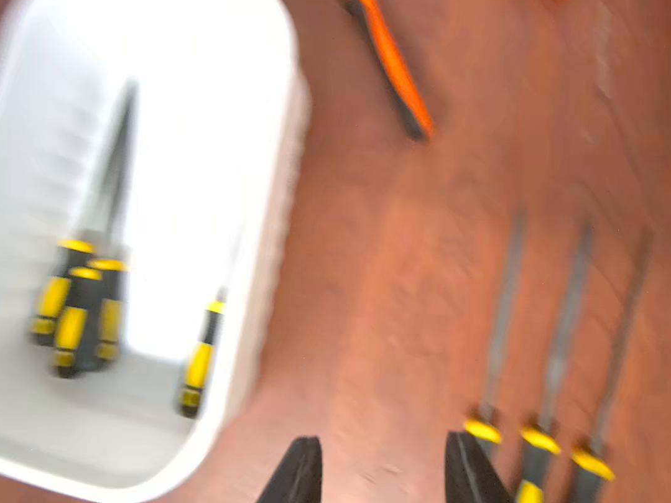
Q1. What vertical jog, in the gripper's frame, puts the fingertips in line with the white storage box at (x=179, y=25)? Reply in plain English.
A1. It's 7.6 cm up.

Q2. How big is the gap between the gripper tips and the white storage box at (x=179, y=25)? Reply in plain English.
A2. The white storage box is 26.2 cm away.

